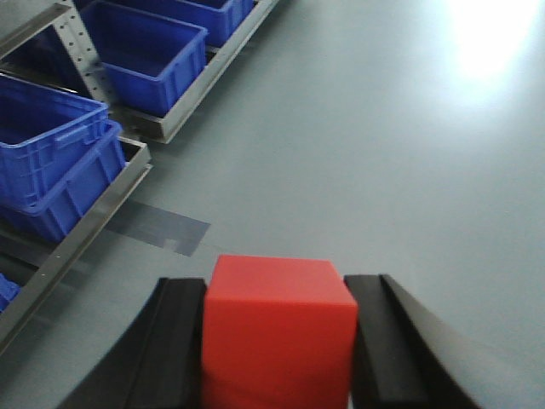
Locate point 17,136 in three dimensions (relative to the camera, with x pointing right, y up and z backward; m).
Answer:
(-0.814, 0.169, -1.361)

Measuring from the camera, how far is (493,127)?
152.2 cm

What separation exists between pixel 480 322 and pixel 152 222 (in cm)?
103.8

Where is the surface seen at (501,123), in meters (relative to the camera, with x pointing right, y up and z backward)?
(0.829, 0.237, -1.527)

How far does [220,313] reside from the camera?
0.09 meters

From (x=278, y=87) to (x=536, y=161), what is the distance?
1.06 meters

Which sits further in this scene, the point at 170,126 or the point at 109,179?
the point at 170,126

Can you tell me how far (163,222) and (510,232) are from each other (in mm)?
1083

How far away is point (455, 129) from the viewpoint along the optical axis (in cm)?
154.0

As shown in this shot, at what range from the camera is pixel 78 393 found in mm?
77

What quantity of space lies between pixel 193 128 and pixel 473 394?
1.78m

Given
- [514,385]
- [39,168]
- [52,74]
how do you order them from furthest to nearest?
[52,74], [39,168], [514,385]

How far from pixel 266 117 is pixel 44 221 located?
3.213 ft

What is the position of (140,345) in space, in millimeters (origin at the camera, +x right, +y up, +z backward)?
(-28, -34, -91)

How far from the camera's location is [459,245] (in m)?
1.21

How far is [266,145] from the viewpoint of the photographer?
1.64 metres

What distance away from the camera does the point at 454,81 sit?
1741 mm

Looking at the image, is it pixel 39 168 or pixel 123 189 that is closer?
pixel 39 168

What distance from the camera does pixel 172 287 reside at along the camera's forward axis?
4.52 inches

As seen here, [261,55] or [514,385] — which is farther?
[261,55]

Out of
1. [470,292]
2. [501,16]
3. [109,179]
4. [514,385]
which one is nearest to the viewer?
[514,385]

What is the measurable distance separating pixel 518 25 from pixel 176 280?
232.2 centimetres

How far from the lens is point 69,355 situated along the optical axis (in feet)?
3.82
